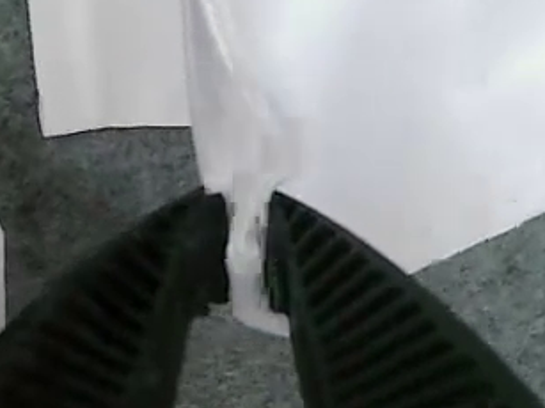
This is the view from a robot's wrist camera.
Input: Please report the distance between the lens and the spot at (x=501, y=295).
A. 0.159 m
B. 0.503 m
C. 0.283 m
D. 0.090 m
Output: C. 0.283 m
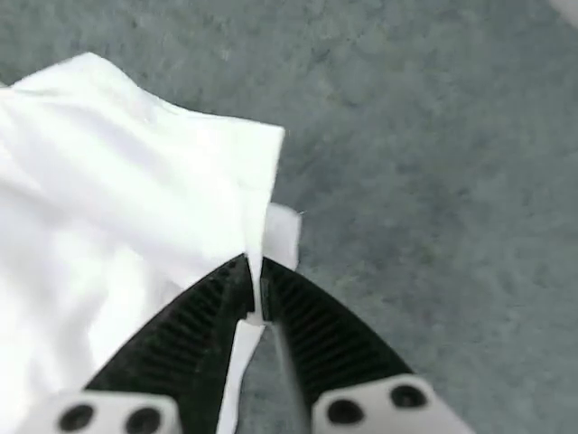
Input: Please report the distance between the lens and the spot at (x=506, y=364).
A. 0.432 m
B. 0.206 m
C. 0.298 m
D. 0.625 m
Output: C. 0.298 m
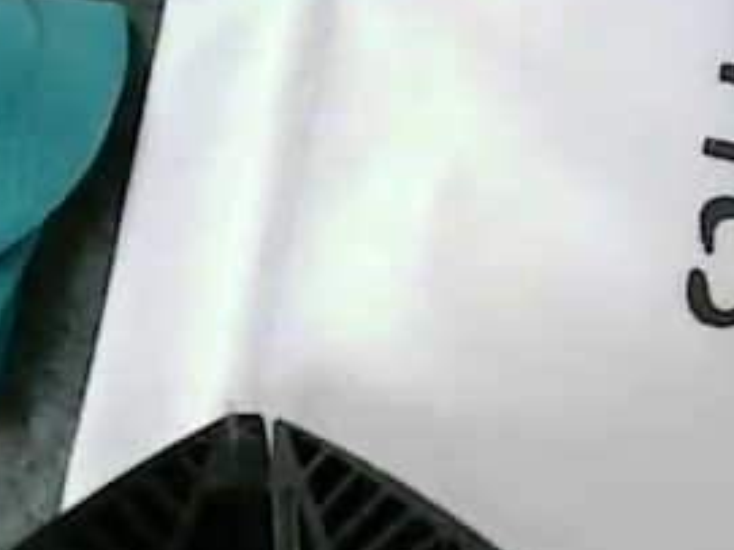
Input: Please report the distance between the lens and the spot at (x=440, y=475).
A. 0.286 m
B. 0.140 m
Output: B. 0.140 m
